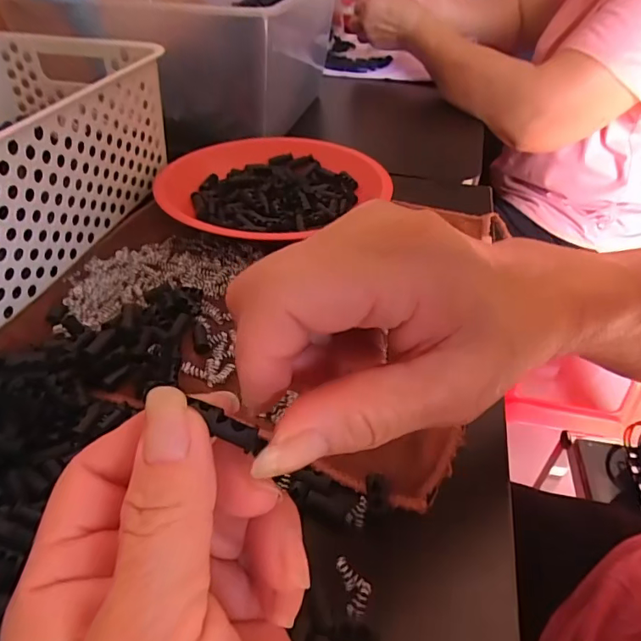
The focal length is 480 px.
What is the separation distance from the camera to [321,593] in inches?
7.73

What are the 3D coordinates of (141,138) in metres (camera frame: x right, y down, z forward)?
(-0.154, -0.156, 0.416)

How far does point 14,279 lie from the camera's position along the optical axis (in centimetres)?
31.2

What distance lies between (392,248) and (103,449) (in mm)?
100

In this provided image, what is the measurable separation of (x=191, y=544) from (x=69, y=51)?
1.656ft

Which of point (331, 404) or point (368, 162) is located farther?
point (368, 162)

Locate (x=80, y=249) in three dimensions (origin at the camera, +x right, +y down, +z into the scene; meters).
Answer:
(-0.183, -0.054, 0.369)

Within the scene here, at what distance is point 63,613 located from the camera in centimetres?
11.5

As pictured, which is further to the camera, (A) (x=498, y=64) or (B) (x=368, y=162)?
(A) (x=498, y=64)

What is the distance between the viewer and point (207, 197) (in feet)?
1.383

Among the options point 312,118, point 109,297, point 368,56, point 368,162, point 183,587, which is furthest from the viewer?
point 368,56

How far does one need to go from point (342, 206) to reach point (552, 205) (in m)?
0.502

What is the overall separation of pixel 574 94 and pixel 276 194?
1.309 feet

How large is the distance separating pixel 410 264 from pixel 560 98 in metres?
0.569

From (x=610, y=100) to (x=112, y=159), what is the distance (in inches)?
21.59

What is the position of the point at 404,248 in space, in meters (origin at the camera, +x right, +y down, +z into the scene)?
(0.022, -0.019, 0.127)

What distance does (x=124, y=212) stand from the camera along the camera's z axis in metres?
0.419

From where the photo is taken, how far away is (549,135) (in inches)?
23.19

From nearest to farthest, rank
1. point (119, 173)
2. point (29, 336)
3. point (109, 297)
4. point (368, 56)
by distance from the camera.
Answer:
point (29, 336)
point (109, 297)
point (119, 173)
point (368, 56)

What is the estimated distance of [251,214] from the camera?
0.379 meters

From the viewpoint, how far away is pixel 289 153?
0.489 meters

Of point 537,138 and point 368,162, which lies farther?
point 537,138

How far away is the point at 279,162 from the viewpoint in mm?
486
